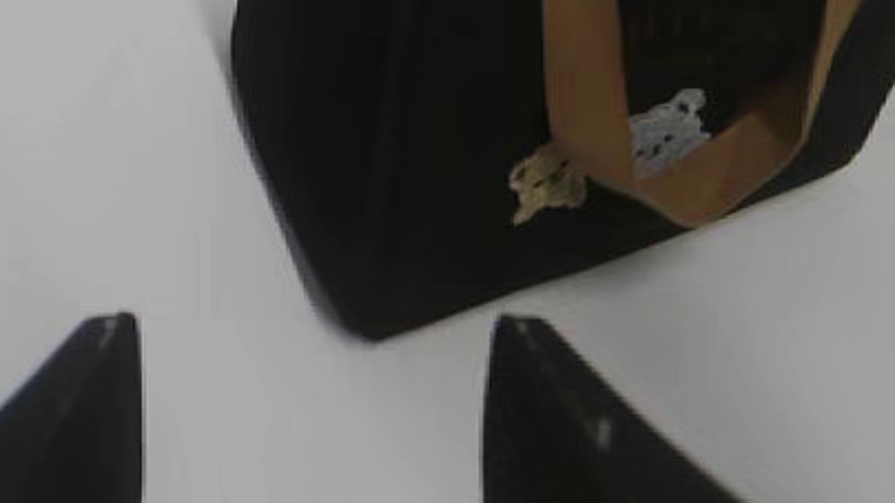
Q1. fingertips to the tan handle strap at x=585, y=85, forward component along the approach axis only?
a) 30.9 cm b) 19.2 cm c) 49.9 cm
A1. b

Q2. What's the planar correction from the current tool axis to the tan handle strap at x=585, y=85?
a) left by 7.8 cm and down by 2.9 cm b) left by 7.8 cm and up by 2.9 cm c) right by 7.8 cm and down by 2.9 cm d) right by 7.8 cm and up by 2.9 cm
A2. c

